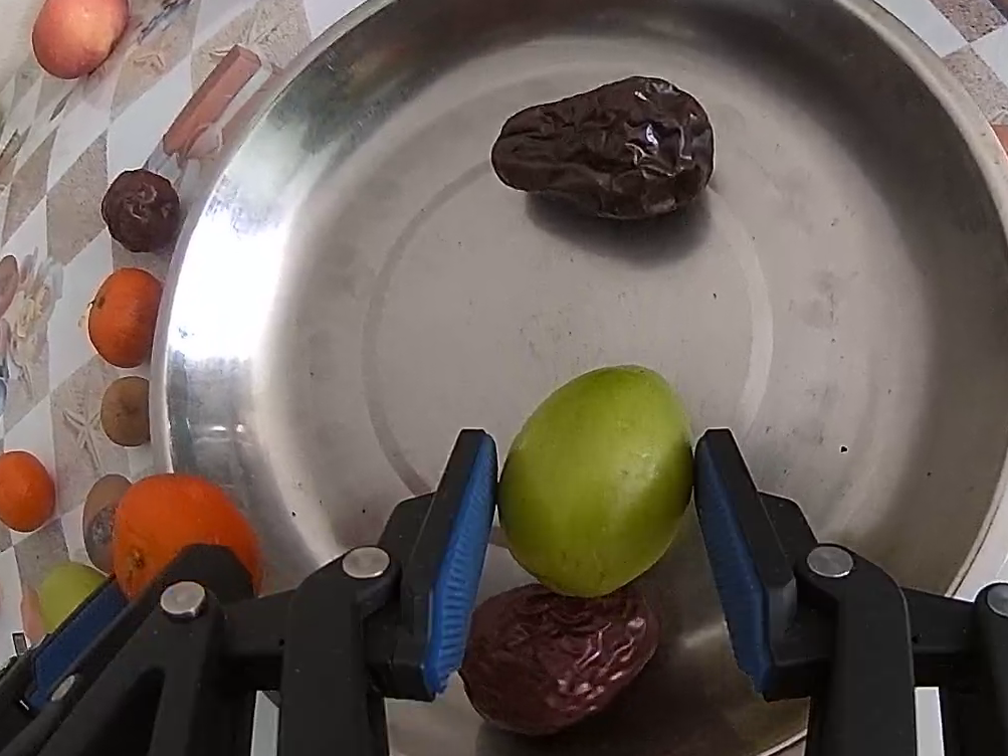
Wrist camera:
The green jujube stays put; if you carried the plate at (x=894, y=102) there, would you move it right or left across the image? left
In the camera view, which way is the plate at (x=894, y=102) from the wrinkled dark date: left or right? right
From this view, does the wrinkled dark date appear wider than 5 cm? Answer yes or no. No.
If someone slid the plate at (x=894, y=102) over to the green jujube, would it travel up or down in the frame? down
If the robot picked up the wrinkled dark date, which way would it have to carry it in the image to reach the green jujube, down or up? down
